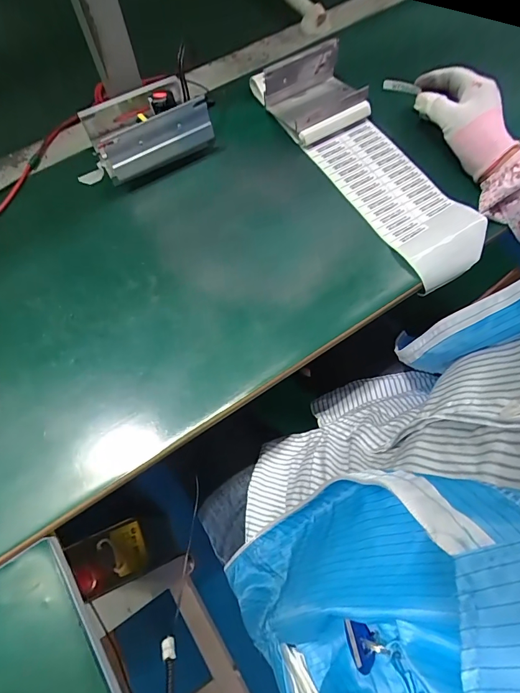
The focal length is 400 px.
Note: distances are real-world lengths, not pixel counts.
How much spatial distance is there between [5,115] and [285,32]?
0.691m

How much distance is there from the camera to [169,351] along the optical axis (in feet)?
1.357

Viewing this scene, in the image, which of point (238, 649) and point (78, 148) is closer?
point (78, 148)

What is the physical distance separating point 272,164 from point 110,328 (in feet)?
0.944

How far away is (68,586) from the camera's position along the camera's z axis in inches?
13.56

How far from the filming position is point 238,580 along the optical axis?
0.478 metres

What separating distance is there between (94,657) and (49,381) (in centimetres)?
24.8

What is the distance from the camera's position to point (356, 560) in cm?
23.6

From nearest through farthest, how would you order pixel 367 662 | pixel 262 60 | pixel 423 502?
pixel 423 502, pixel 367 662, pixel 262 60

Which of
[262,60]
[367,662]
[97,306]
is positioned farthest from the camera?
[262,60]

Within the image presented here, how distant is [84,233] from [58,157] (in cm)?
14.8

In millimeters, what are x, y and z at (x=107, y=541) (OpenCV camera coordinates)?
(-309, 396, 803)

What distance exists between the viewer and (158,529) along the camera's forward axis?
978 mm

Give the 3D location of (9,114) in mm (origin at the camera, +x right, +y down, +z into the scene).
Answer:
(-561, -520, 885)

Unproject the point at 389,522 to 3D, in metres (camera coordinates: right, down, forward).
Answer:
(0.073, 0.099, 0.224)

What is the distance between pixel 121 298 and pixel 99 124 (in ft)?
0.772

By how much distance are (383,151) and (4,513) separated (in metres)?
0.580

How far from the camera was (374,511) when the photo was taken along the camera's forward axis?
241 millimetres

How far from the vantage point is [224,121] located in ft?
1.739

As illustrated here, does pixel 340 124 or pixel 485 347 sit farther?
pixel 340 124

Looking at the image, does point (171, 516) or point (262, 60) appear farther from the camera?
point (171, 516)

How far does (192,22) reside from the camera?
1.749 feet

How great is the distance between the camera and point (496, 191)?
0.442 m
